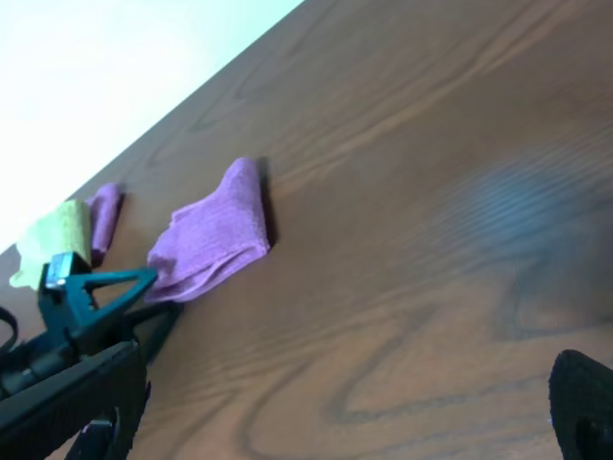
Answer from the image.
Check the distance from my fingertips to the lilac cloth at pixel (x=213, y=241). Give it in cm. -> 36.9
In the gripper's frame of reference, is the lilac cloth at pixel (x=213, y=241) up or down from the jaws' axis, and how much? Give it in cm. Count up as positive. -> -12.5
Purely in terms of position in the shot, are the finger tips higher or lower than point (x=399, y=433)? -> higher
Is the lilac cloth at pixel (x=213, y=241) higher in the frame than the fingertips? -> yes
